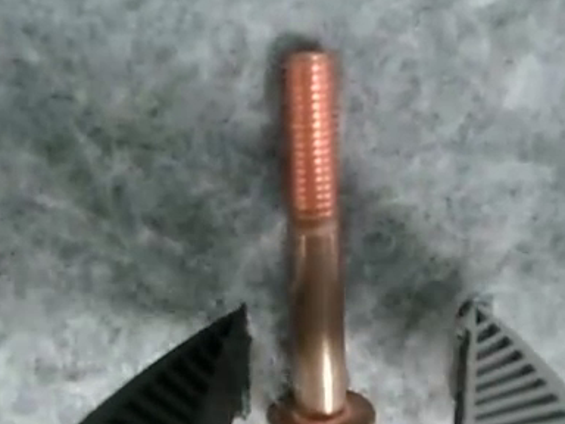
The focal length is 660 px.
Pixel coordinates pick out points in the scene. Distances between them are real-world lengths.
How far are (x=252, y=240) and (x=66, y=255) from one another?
33mm

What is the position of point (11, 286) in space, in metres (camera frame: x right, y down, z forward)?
(-0.050, 0.014, 0.121)

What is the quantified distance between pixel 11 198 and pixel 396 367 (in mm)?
76

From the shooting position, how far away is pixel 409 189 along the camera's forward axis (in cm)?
11.2

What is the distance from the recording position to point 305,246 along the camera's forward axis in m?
0.11

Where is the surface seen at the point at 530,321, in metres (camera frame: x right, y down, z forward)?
(0.045, 0.020, 0.120)

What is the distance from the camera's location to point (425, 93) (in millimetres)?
107

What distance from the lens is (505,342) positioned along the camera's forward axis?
4.32 inches

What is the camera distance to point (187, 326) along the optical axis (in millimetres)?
123

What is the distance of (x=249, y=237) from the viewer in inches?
4.61

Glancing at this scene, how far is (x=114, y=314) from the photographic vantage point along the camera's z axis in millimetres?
123

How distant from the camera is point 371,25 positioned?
0.341 ft

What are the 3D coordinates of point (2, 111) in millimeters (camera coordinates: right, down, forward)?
(-45, -16, 109)

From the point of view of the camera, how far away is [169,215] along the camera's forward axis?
11.6 cm

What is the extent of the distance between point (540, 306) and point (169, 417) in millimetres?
68

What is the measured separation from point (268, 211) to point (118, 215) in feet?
0.09

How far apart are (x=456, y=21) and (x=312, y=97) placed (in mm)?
25

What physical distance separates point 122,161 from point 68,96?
13 mm
